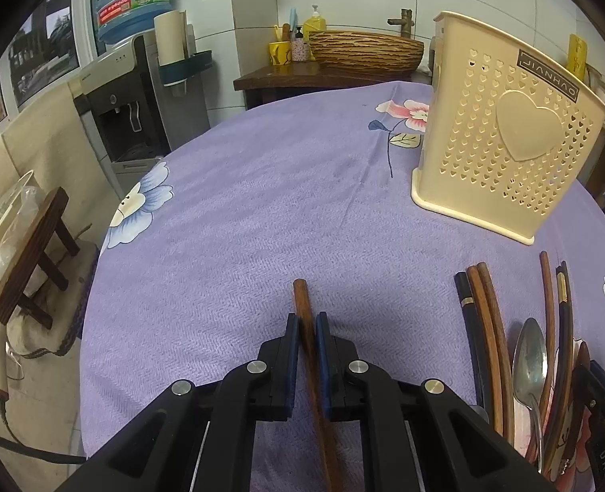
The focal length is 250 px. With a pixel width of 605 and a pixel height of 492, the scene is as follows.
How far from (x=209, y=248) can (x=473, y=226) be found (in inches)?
8.15

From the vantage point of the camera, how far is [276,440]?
8.7 cm

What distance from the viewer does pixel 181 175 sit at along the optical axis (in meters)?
0.226

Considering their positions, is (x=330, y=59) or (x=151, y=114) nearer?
(x=151, y=114)

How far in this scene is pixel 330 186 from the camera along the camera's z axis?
7.84 inches

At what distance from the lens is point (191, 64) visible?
0.492 m

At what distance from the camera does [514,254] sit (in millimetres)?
146

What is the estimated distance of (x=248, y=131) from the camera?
0.279 metres

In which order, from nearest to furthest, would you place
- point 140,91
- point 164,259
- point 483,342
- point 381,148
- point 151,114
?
1. point 483,342
2. point 164,259
3. point 381,148
4. point 140,91
5. point 151,114

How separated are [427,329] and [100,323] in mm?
217

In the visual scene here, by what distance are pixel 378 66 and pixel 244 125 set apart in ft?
1.699

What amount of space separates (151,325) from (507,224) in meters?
0.279

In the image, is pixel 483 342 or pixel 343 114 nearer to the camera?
pixel 483 342

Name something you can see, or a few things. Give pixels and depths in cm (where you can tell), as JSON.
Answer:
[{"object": "cream perforated utensil holder", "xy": [506, 130]}, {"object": "purple tablecloth", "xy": [247, 214], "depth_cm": 18.3}, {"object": "wooden stool", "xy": [31, 246]}, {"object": "metal spoon", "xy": [528, 357]}, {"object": "wooden bowl", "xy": [365, 50], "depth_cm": 49.8}, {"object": "water dispenser", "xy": [119, 110]}]

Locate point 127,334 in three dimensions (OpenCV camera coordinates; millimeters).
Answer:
(-115, 56, 122)

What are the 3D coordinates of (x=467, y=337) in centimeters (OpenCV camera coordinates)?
(9.6, 5.2, 11.2)

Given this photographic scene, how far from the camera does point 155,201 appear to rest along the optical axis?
0.205 m

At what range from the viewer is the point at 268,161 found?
0.753 ft
